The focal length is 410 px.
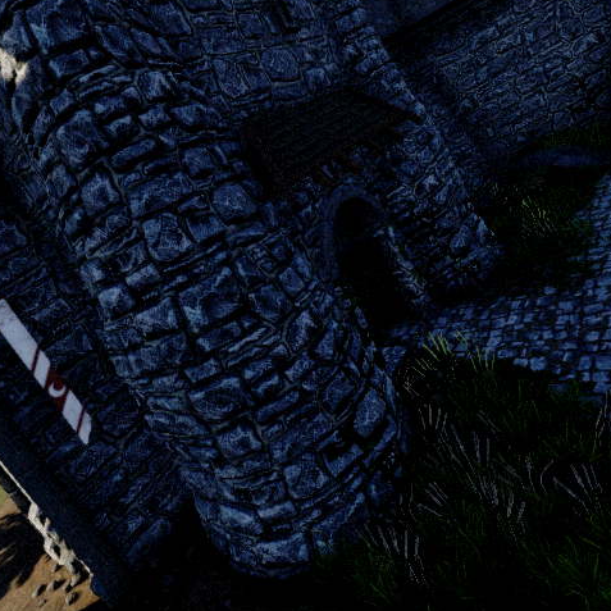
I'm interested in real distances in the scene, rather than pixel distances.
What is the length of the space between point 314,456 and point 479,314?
6401 mm

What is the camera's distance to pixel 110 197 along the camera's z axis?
5.40m

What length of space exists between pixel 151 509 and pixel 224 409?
168 inches

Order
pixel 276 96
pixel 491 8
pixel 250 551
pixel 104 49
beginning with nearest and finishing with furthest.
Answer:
1. pixel 104 49
2. pixel 250 551
3. pixel 276 96
4. pixel 491 8

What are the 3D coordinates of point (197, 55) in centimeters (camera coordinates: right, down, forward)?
(-196, -452, 698)

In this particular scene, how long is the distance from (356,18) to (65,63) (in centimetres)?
900

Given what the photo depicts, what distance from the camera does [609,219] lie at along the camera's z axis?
1213 centimetres

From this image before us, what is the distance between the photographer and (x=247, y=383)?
592cm

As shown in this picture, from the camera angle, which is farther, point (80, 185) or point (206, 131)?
point (206, 131)

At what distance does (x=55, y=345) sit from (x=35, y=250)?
6.17 ft

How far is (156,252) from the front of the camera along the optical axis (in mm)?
5505

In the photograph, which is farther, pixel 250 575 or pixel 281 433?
pixel 250 575

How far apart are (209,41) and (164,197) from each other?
12.8ft

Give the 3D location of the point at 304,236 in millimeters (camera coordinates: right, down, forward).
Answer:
(-64, -1458, 8493)

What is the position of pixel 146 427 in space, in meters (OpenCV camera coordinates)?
(-3.45, 2.60, 8.75)

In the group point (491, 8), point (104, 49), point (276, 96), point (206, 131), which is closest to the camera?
point (104, 49)

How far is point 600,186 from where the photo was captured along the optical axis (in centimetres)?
1447

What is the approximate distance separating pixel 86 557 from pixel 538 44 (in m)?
22.2

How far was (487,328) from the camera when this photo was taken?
1016 centimetres

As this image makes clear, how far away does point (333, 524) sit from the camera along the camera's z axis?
6.61 meters

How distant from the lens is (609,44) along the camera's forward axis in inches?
655

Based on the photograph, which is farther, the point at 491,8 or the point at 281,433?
the point at 491,8

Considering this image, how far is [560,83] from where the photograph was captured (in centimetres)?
1722
